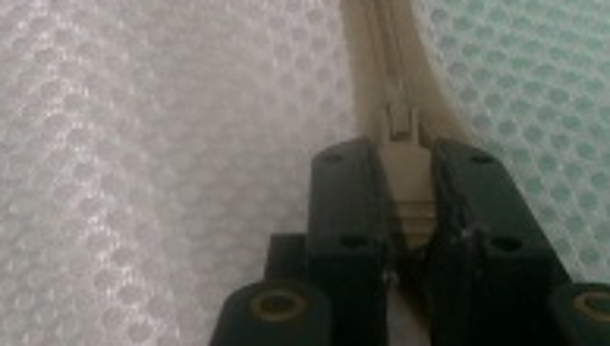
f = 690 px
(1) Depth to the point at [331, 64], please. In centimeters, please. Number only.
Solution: 10.5
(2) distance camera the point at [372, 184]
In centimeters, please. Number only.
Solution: 8.8
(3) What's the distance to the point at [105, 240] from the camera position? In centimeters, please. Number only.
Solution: 9.6
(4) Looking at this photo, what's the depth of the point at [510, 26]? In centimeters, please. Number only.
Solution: 10.6
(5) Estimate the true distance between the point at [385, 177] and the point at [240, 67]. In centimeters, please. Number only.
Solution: 2.8
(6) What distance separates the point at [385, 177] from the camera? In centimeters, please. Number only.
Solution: 9.7
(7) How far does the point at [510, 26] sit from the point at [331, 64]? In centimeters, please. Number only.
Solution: 2.9
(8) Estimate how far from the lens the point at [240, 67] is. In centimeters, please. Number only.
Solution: 10.6
